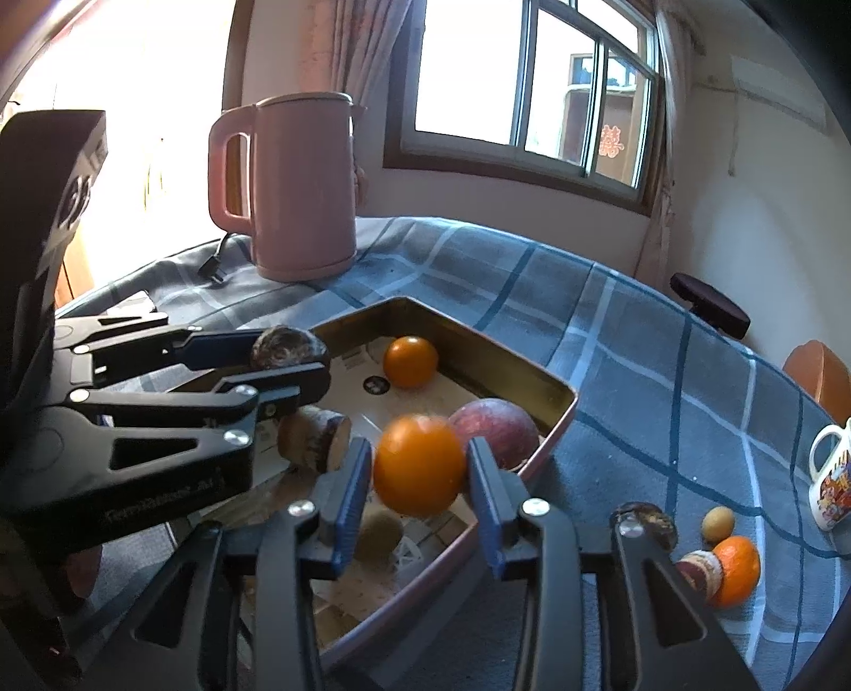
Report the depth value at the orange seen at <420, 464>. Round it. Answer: 10 cm.
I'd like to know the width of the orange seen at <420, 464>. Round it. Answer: 3 cm.
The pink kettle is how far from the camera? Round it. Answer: 33 cm.
